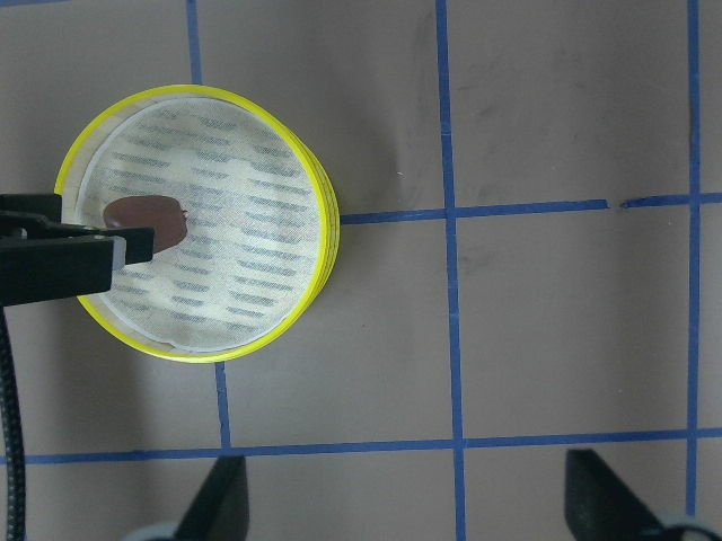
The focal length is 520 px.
### Need depth of the point at (x=190, y=434) from the camera.
Approximately 21.7 inches

### the depth at the point at (x=285, y=484)?
Approximately 21.8 inches

### How far away from the viewer does the point at (x=38, y=179) sit?
Approximately 20.8 inches

### More than 32 inches between the camera and the point at (x=366, y=115)? Return a boolean.
False

### Compute the depth of the point at (x=557, y=102) in camera coordinates.
Approximately 19.7 inches

### How far does the point at (x=474, y=24) lie from the point of view of this shot?
Approximately 19.5 inches

